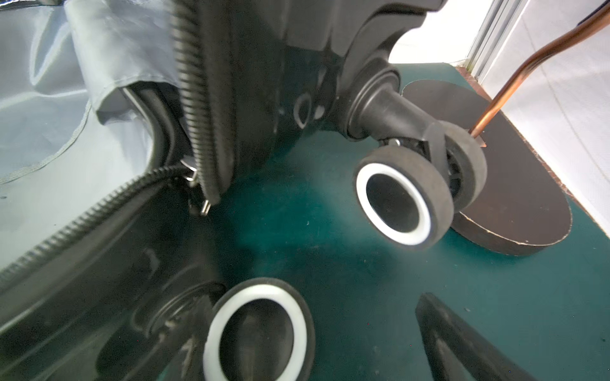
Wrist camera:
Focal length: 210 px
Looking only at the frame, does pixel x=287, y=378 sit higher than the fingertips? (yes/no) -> no
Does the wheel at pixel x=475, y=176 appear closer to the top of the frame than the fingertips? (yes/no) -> yes
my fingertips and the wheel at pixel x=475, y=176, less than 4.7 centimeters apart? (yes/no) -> no
